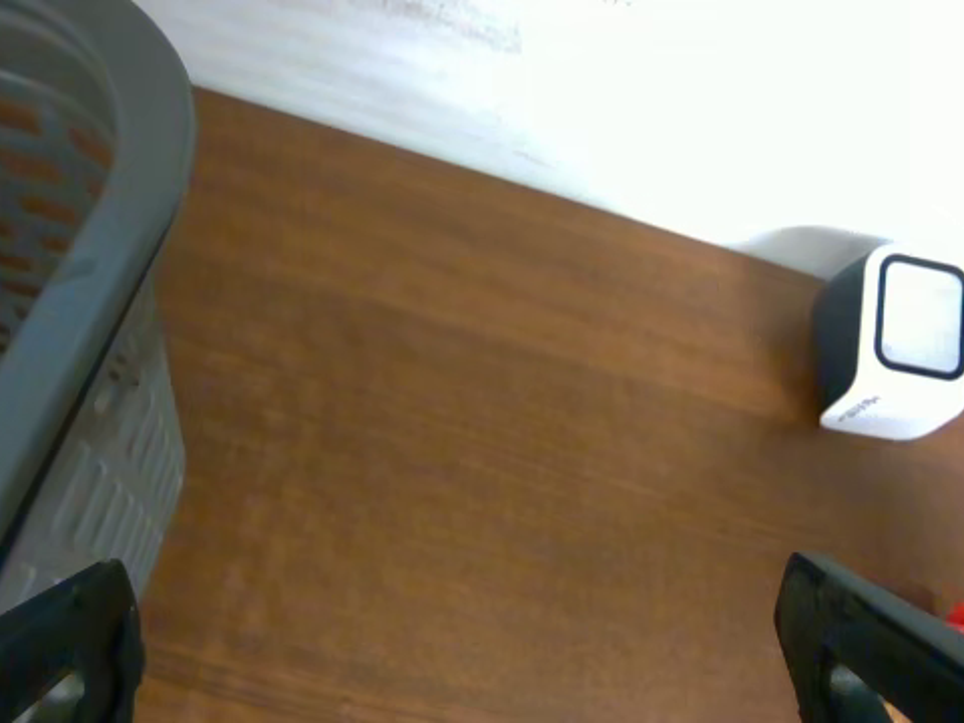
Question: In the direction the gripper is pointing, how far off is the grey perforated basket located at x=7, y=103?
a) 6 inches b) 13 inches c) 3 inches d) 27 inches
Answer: a)

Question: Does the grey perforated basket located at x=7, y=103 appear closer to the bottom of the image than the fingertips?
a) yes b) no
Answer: b)

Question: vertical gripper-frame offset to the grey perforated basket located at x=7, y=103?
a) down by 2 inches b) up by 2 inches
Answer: b)

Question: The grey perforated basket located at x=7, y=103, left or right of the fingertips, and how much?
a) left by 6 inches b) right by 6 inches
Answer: a)

